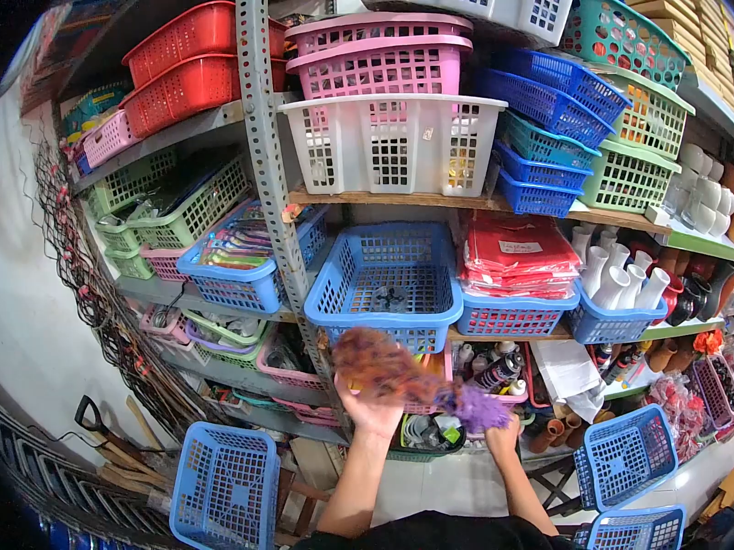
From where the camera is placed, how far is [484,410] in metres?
0.373

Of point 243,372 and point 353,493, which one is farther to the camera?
point 243,372

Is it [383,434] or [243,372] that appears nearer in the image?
[383,434]

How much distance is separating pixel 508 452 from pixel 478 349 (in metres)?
0.547

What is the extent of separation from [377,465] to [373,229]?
0.657 meters

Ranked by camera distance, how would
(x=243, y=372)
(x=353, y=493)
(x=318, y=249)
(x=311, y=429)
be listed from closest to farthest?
(x=353, y=493), (x=318, y=249), (x=243, y=372), (x=311, y=429)

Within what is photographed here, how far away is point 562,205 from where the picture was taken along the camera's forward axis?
35.3 cm

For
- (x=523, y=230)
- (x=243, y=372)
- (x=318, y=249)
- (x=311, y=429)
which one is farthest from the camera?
(x=311, y=429)

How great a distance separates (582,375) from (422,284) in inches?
23.90

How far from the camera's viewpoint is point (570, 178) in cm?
31.3

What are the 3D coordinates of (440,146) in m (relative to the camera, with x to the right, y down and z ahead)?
(0.109, -0.195, 0.382)

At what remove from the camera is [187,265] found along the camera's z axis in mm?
587

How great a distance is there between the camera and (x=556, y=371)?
706 millimetres

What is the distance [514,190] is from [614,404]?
4.624 ft

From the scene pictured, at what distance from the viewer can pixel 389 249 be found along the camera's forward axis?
857mm

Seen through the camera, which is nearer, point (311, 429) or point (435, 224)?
point (435, 224)

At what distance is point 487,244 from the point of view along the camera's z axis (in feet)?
1.935

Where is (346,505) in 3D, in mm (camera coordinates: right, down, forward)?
(-38, 349, 318)

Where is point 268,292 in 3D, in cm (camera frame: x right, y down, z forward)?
(-21.5, 3.8, 58.5)

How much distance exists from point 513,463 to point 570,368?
1.712 ft

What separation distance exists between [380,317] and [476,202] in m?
0.264

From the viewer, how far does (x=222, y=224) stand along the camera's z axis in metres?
0.758

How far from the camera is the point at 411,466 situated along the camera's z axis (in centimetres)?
124.2
